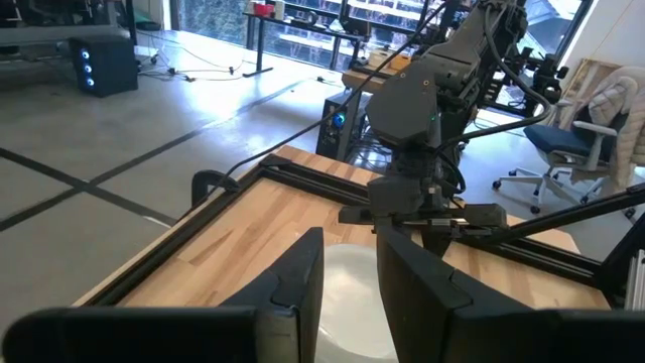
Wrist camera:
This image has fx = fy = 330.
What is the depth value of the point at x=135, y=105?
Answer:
Approximately 3.169m.
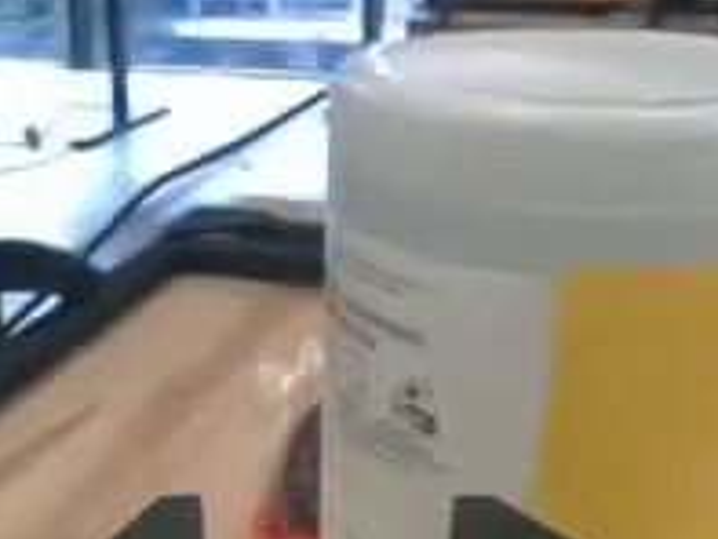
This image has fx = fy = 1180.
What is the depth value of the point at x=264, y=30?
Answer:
Approximately 5.100m.
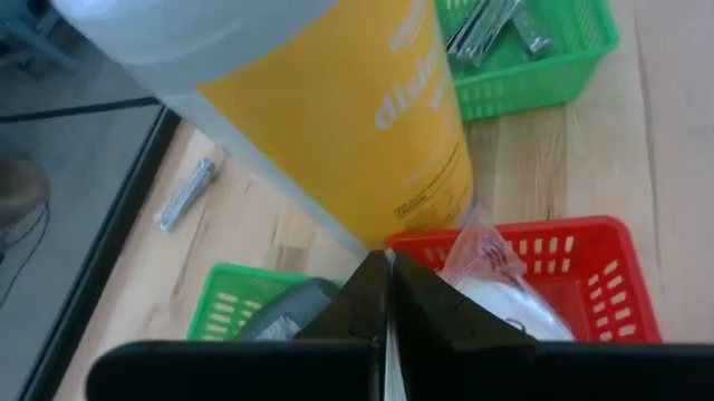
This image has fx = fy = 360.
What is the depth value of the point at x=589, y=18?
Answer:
Approximately 0.223m.
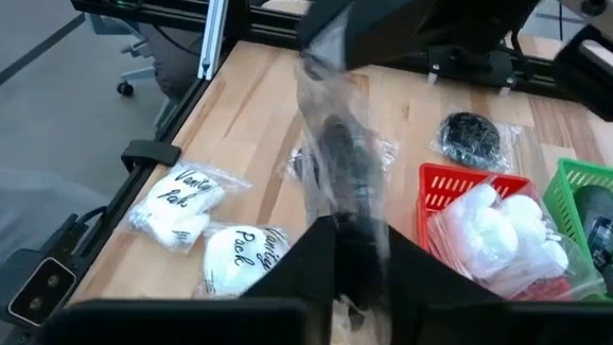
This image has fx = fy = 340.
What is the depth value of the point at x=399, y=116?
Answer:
Approximately 0.458m.
